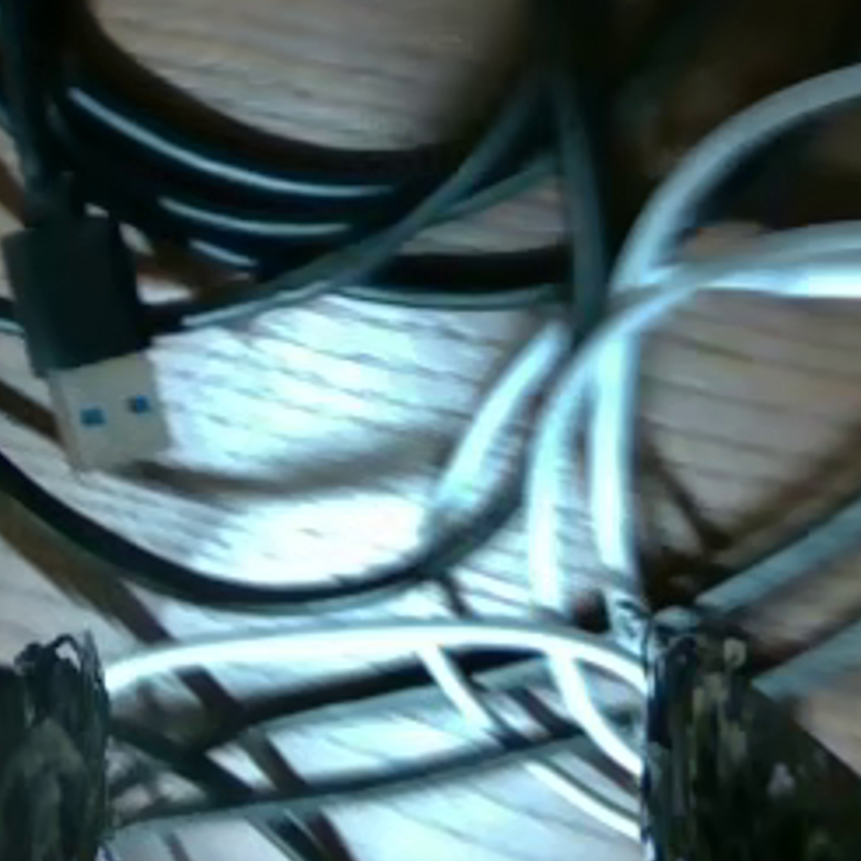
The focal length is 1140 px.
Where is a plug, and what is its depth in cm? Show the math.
Position in the image: (75, 295)
Opposite edges: (57, 215), (119, 463)
Size in the image = sqrt((119 - 57)^2 + (463 - 215)^2) = 256 px
Real size ≈ 3.1 cm
Depth = focal length * real size / size in the image = 1140 * 3.1 / 256 = 13.8 cm
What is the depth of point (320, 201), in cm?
14.3
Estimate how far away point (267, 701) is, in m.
0.17
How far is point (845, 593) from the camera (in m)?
0.15
